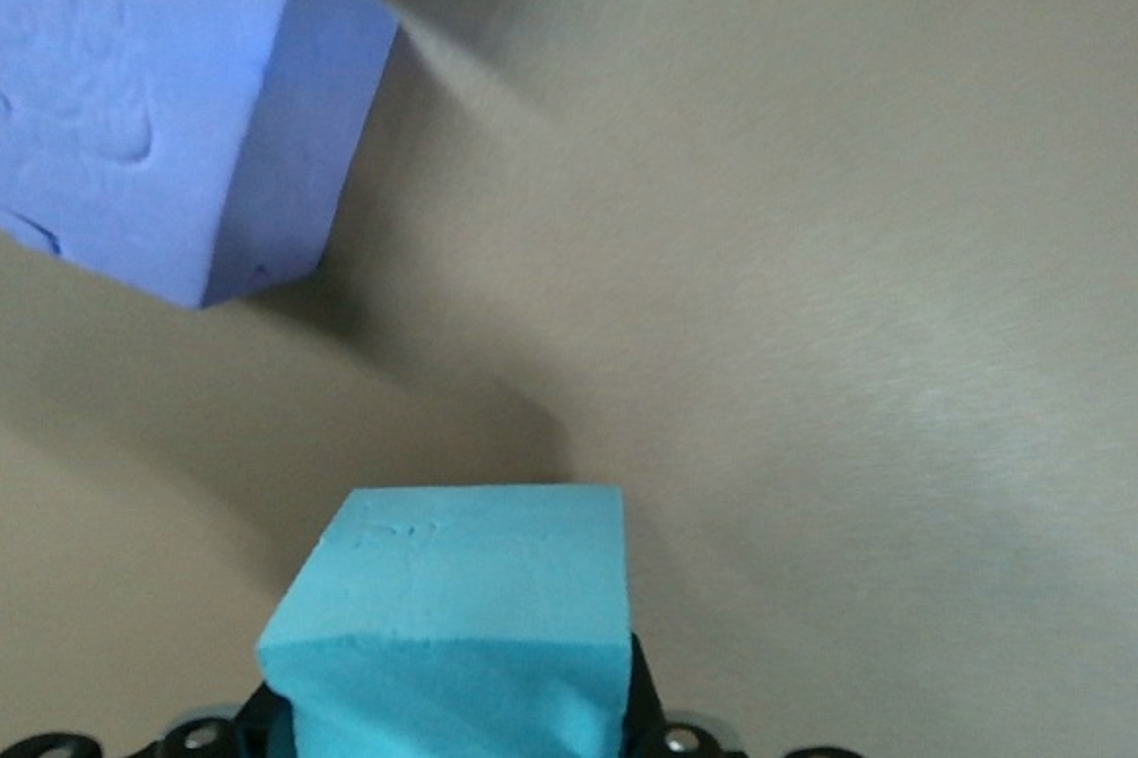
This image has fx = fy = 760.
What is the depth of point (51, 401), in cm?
20.0
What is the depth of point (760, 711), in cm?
20.8
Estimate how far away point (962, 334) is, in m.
0.175
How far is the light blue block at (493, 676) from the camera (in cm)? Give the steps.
Physical size: about 5.9 cm
Opposite edges: (265, 676), (628, 676)
Size in pixels = 628 - 265 = 363 px
Depth = focal length * physical size / size in pixels = 760 * 5.9 / 363 = 12.4 cm
